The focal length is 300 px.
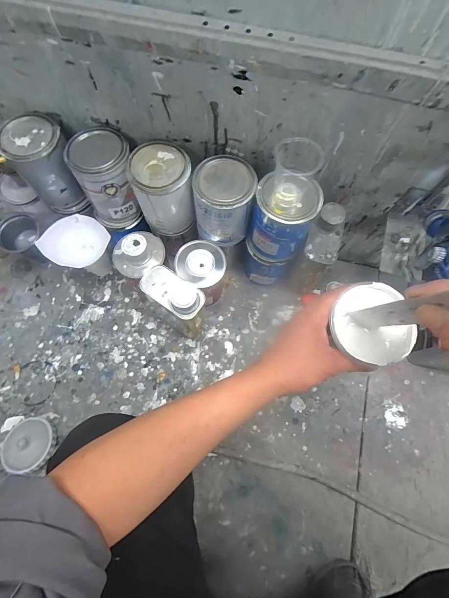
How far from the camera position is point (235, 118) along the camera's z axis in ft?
1.530

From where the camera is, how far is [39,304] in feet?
2.322

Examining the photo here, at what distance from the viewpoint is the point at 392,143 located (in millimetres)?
437

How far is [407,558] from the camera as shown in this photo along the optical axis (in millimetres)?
572

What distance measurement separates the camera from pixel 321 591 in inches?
21.15

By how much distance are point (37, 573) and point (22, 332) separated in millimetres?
617

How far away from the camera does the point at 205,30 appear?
1.119 ft

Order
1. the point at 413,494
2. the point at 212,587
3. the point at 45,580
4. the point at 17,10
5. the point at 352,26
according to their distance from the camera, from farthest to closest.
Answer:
the point at 413,494
the point at 212,587
the point at 17,10
the point at 352,26
the point at 45,580

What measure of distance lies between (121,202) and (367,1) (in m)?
0.453

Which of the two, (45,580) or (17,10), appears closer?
(45,580)

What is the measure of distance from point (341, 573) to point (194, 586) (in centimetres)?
35.5

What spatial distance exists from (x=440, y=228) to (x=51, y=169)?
63.8 cm

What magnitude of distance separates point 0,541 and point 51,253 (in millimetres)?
540

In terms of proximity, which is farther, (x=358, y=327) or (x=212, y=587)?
(x=212, y=587)

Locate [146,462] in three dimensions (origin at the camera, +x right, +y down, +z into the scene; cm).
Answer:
(-6.5, 13.9, 25.6)

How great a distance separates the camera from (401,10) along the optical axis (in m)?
0.307

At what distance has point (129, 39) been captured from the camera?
36.1cm

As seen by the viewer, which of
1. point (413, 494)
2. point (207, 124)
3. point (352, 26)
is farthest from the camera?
point (413, 494)

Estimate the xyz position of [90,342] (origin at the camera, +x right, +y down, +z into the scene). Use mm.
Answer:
(-299, 98, 679)

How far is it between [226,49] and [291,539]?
0.784 metres

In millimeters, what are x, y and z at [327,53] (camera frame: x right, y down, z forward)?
(112, -269, 331)

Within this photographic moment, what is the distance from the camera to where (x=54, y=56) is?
442mm
